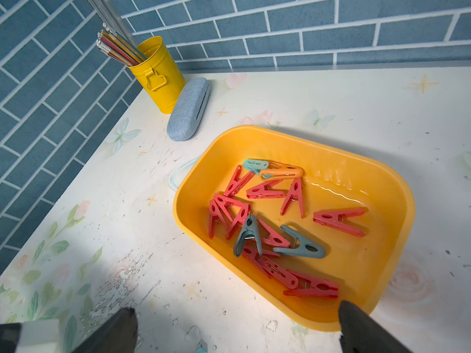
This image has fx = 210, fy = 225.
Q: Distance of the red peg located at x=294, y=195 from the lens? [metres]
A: It's 0.291 m away.
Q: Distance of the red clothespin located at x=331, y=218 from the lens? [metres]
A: It's 0.257 m away.
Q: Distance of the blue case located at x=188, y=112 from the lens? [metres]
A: It's 0.427 m away.
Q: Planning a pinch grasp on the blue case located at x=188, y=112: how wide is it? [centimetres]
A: 6.1 cm wide.
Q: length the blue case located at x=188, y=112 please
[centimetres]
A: I'd say 15.3 cm.
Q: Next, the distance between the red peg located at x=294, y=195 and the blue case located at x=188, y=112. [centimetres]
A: ~27.1 cm
